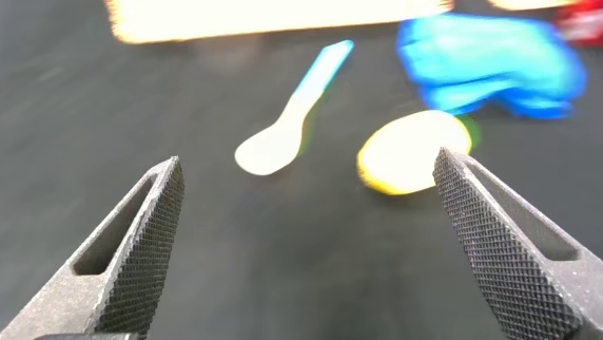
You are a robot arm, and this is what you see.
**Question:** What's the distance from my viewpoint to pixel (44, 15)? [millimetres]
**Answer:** ~304 millimetres

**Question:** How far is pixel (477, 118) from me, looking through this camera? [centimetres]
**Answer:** ~46.6 centimetres

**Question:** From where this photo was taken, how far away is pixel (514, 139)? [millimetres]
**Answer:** ~464 millimetres

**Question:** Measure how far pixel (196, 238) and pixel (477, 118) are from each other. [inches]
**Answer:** ~15.4 inches

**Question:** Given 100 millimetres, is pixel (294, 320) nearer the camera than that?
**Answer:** no

